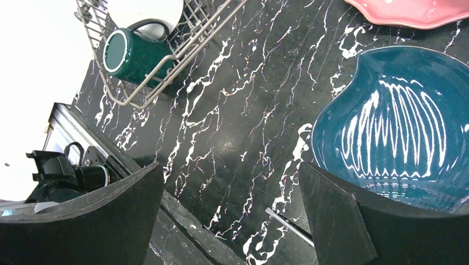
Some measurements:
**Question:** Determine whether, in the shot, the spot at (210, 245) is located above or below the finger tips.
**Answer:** Below.

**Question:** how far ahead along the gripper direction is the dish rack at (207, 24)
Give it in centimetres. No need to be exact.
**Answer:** About 25 cm.

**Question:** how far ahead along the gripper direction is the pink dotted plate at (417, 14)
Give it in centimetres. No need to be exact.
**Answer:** About 18 cm.

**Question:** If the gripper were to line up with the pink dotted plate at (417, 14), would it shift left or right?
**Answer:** Right.

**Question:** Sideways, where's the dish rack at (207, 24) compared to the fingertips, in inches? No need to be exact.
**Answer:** 1 in to the left.

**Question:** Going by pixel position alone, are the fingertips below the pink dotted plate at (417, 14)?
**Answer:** Yes.

